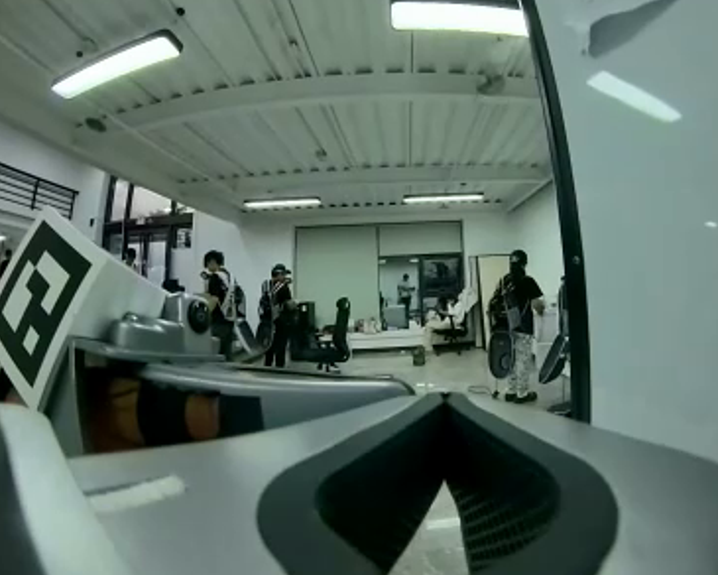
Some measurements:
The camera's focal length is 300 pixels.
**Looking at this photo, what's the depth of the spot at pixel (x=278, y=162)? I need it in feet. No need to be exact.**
Approximately 12 feet.

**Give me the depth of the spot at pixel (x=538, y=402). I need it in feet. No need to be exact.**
Approximately 8 feet.

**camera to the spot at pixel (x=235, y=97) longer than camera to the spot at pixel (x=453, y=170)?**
No.

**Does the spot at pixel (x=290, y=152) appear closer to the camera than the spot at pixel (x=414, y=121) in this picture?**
No.

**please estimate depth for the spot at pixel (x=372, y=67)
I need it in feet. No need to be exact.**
Approximately 6 feet.

